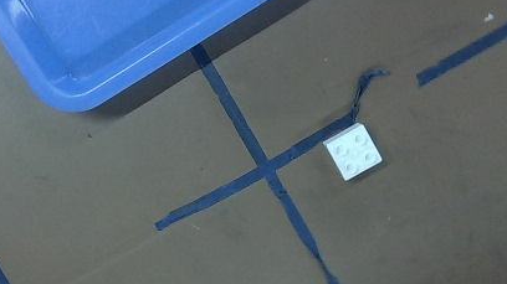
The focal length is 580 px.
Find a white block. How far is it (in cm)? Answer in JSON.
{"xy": [353, 150], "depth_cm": 43.9}
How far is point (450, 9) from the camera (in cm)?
44.1
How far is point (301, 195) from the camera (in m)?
0.47
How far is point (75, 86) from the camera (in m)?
0.45
